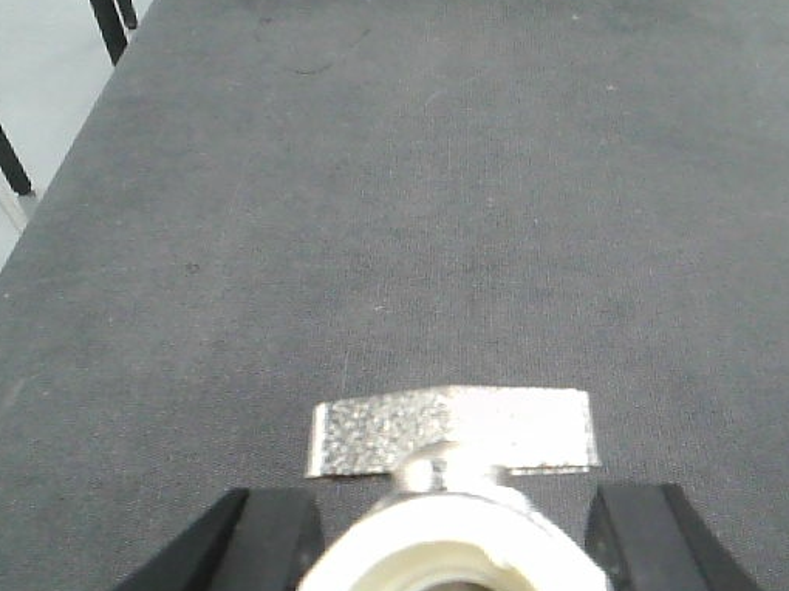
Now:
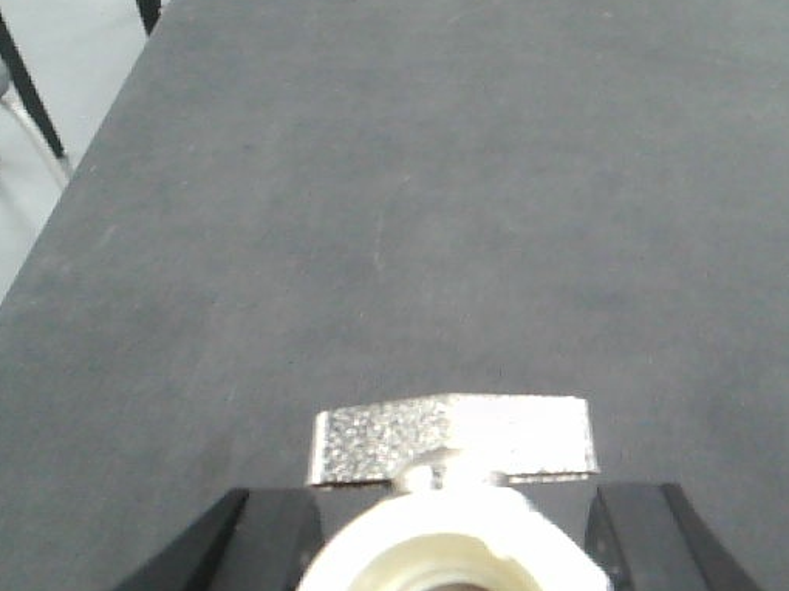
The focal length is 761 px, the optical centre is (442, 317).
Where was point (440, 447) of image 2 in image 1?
moved
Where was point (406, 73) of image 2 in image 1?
[381, 167]
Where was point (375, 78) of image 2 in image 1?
[345, 174]
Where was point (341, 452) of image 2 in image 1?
moved
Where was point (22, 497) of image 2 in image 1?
out of view
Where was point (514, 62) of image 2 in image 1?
[507, 151]
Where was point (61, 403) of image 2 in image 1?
out of view
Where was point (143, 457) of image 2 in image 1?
out of view
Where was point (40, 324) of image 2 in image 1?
out of view
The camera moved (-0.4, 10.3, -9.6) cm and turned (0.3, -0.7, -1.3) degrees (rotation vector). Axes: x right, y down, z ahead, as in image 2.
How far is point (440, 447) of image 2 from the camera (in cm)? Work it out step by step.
Match in image 1: it moved, so can't triangulate
Estimated depth ≈ 13.5 cm
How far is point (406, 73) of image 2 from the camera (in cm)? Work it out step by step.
Match in image 1: (381, 167)
Lens distortion: small
With the camera's turn undone = (381, 167) rotated by (-0.3, 0.7, 1.3) degrees = (394, 170)
Shift in y = 170 − 73 = 97 px
Pixels from centre = 170 − 317 = -147 px
Depth = (focal length × move down − pixels from centre × move ahead) / shift = (761 × 10.3 − (-147) × (-9.6)) / 97 = (7838.3 − 1411.2) / 97 = 6427.1 / 97 = 66.3 cm
